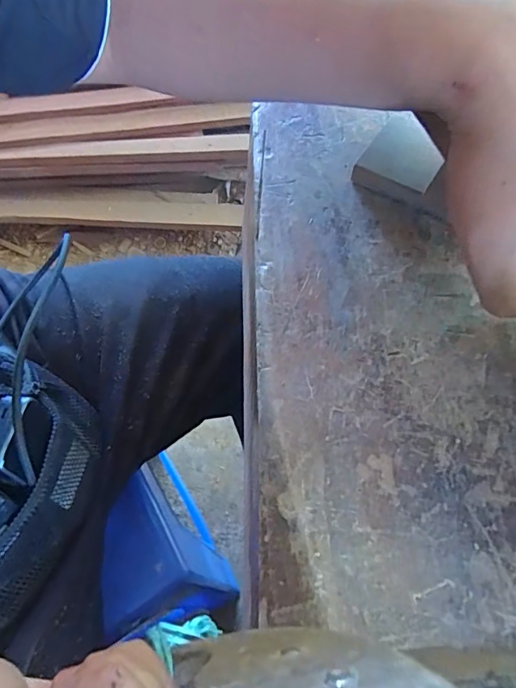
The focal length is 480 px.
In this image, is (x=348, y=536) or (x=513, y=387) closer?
(x=348, y=536)

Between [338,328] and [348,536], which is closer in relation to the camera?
[348,536]

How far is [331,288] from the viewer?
33.1cm

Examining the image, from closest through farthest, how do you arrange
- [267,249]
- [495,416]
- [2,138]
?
[495,416]
[267,249]
[2,138]

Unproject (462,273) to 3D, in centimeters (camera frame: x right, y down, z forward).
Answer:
(13.8, -5.0, 33.9)

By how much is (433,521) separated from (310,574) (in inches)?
2.81

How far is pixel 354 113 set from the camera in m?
0.40

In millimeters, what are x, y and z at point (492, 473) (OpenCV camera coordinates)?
(127, 69, 285)

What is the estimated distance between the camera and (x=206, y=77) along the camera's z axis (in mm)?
259

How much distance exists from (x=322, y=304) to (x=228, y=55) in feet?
0.54

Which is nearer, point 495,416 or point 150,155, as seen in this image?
point 495,416

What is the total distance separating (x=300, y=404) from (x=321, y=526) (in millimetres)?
66

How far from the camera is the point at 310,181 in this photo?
0.37 m

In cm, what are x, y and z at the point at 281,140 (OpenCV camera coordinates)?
(1.9, -17.3, 39.3)

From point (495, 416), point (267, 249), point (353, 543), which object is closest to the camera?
point (353, 543)

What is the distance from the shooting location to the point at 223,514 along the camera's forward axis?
37.16 inches

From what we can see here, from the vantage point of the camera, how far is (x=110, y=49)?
269 millimetres

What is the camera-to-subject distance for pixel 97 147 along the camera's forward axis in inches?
46.94

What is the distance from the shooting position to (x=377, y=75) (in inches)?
7.79

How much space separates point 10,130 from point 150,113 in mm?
382

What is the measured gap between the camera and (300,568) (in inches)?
10.30

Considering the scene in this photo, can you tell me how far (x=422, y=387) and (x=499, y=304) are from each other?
0.10m

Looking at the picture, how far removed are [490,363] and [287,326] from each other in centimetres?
12.6
